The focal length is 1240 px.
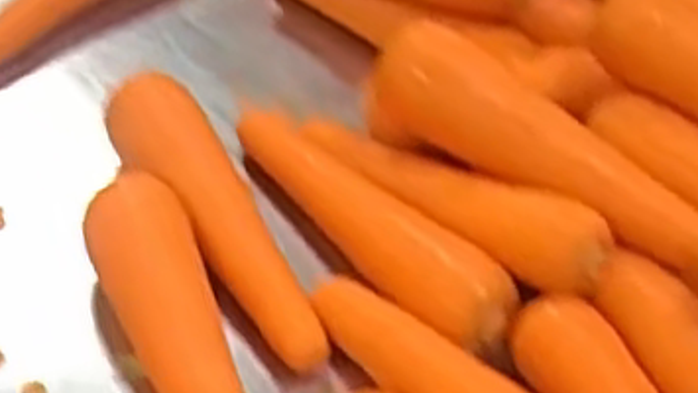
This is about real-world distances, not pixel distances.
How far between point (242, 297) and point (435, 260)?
95mm

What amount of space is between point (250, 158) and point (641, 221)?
20.9cm

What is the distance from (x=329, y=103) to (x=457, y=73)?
0.460 feet

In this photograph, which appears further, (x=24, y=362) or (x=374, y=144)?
(x=374, y=144)

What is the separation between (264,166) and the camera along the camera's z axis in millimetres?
670

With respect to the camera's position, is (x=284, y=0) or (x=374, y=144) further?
(x=284, y=0)

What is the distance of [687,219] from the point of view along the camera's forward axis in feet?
1.959

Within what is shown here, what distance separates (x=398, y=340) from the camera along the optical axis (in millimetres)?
556

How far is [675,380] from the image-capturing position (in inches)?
21.89

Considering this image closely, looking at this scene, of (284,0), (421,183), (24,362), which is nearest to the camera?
(24,362)

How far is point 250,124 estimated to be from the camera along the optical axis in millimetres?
675

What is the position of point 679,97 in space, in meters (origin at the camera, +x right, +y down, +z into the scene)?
(0.167, -0.050, 0.640)

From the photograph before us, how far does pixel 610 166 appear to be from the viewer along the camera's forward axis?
0.607m

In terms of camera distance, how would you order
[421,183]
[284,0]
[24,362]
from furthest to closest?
[284,0] > [421,183] > [24,362]

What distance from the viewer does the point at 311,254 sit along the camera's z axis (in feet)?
2.065

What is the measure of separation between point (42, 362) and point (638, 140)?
31.4 centimetres

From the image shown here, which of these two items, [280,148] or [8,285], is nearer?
[8,285]

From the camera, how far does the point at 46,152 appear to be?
65.4 cm

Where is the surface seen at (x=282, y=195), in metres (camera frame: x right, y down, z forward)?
(-0.036, -0.001, 0.661)

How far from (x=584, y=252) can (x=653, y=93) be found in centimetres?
10.4

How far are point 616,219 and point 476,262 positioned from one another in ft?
0.260

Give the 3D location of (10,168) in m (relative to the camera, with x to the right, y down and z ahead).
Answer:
(-0.178, -0.015, 0.646)

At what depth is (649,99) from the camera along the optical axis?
63.2 cm
